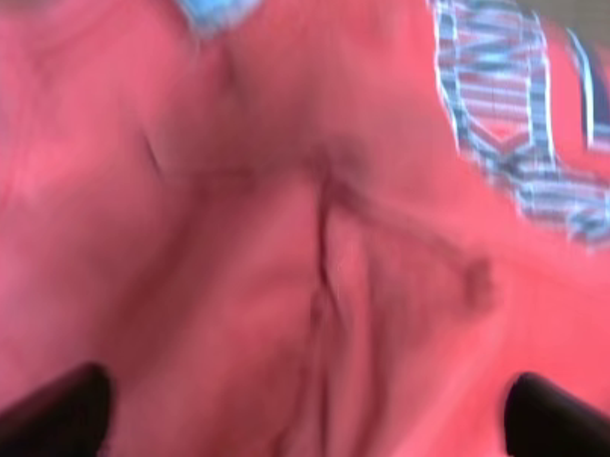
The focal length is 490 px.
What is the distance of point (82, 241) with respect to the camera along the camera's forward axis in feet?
0.652

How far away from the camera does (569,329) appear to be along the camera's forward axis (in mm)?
207

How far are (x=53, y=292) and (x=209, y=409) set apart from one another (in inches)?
3.07

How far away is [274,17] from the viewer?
194 mm

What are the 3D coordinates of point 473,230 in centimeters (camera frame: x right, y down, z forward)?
(6.7, 0.1, 19.5)

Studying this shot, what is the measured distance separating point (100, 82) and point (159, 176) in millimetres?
43

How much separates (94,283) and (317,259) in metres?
0.090

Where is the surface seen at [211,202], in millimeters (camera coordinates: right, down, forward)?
(-38, -11, 200)

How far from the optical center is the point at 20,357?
0.652 feet

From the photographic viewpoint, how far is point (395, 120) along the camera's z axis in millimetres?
194

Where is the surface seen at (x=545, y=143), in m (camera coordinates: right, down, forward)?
(0.103, -0.037, 0.207)

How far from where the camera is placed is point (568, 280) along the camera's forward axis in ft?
0.681

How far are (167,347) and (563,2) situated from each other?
0.219 m

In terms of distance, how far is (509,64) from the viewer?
20.4cm

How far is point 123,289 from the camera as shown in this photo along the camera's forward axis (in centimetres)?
20.0

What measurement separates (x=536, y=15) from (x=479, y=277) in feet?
0.380

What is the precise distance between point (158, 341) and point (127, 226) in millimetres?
47

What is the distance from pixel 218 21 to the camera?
0.633ft
